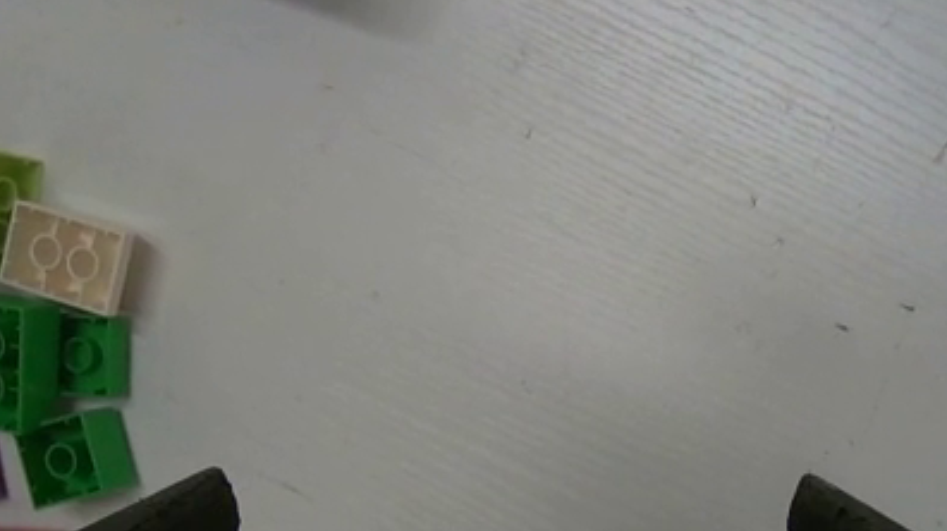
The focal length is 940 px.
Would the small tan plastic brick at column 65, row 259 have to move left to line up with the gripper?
Nope
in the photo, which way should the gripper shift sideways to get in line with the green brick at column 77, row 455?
Left
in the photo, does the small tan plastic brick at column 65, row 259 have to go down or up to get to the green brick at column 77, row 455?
Down
